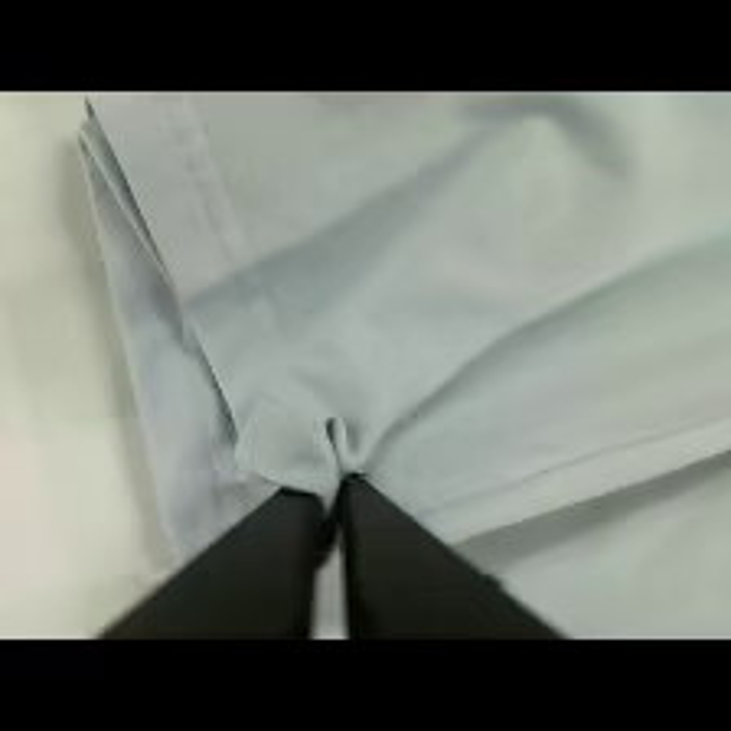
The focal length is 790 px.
The distance between the camera and the spot at (70,432) comes out to 20.7 centimeters.
Along the camera's viewing axis, the spot at (109,416) is 20.8 centimeters out.
As the crow flies, the spot at (66,295) to the spot at (37,533) is 6.4 centimeters.
distance from the spot at (34,589) to the spot at (70,432) is roughly 4.4 centimeters
From where the picture was taken, the spot at (34,589) is about 20.9 centimeters away.
The z-distance from the camera to the spot at (66,295) is 20.4 centimeters.
The distance from the camera to the spot at (53,416) is 20.5 centimeters.
